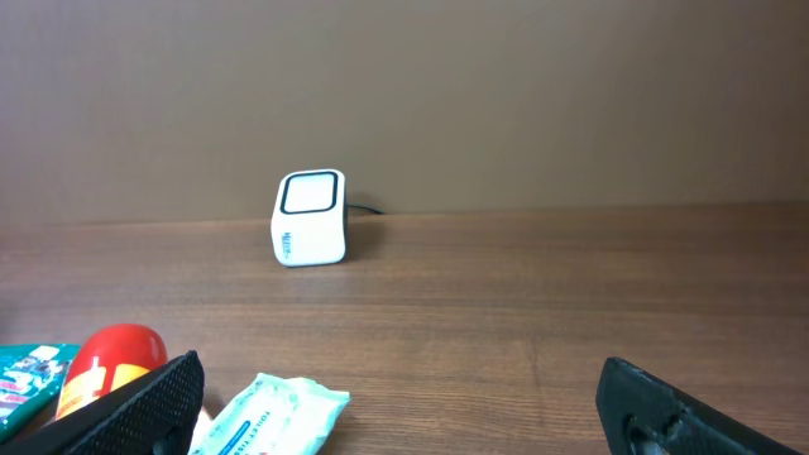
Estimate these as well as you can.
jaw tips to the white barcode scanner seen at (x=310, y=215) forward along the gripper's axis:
0.40 m
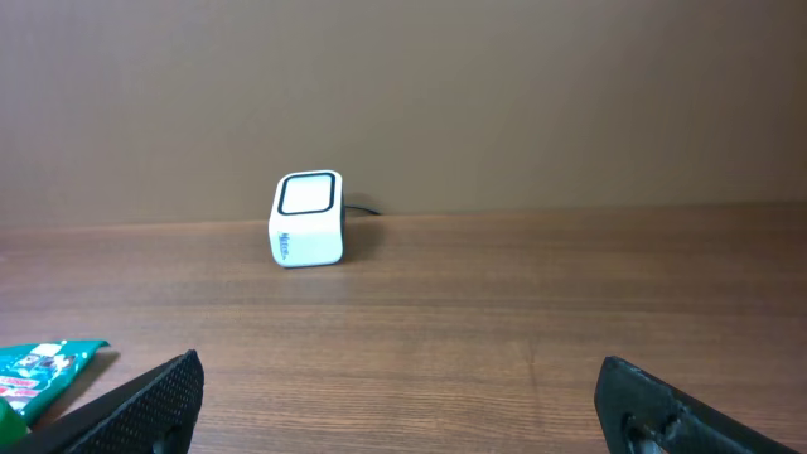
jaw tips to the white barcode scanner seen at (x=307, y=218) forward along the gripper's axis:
0.39 m
